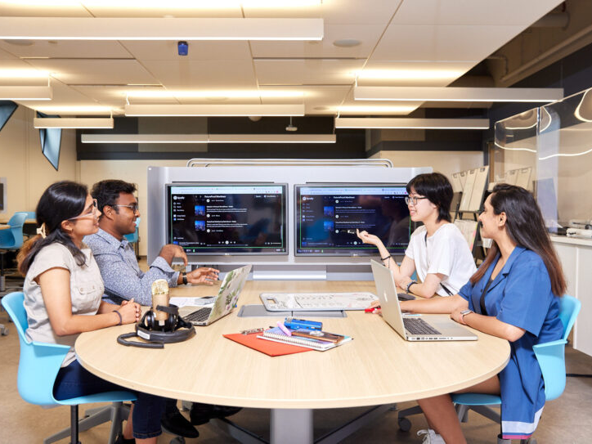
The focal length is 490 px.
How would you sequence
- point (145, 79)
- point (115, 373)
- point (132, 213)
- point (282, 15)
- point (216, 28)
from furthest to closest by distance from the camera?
1. point (145, 79)
2. point (282, 15)
3. point (216, 28)
4. point (132, 213)
5. point (115, 373)

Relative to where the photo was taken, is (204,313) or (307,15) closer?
(204,313)

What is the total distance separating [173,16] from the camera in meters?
4.61

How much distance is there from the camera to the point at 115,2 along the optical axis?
4.25m

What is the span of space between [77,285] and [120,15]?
3606 mm

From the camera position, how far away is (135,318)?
1.76 m

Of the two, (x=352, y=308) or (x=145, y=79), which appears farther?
(x=145, y=79)

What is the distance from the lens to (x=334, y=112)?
9087 mm

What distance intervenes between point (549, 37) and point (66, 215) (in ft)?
22.9

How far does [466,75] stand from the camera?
28.7 feet

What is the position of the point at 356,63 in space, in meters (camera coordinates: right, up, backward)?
(0.74, 1.92, -5.90)

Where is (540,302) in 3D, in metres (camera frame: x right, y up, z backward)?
(0.83, -0.27, -1.66)

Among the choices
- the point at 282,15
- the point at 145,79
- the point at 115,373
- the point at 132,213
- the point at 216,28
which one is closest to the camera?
the point at 115,373

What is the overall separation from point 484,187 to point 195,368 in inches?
221

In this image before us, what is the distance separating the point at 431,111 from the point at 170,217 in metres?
8.00

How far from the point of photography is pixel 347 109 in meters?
8.77

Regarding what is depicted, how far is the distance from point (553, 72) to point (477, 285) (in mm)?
6293

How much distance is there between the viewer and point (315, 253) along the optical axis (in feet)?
8.56

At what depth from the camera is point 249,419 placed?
8.88 feet

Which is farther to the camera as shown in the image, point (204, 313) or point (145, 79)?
point (145, 79)

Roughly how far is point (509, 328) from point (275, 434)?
2.76ft

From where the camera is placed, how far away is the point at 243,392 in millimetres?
1110

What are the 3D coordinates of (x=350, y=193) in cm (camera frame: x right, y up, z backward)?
(29, 15, -258)
